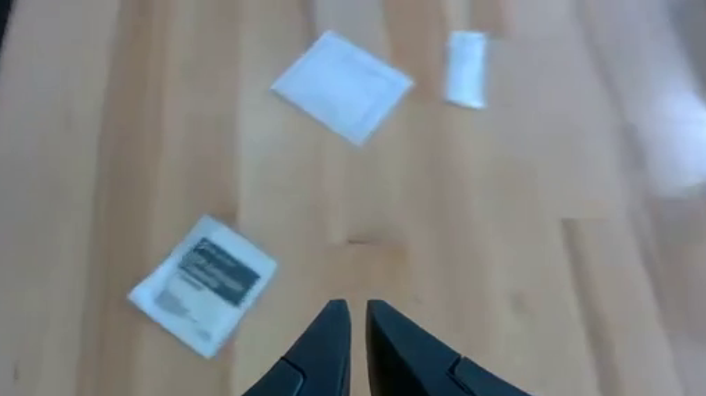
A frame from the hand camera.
(1) Tell me how wide the small white packet at x=198, y=293 is.
Options: 7.3 centimetres | 4.6 centimetres
Solution: 4.6 centimetres
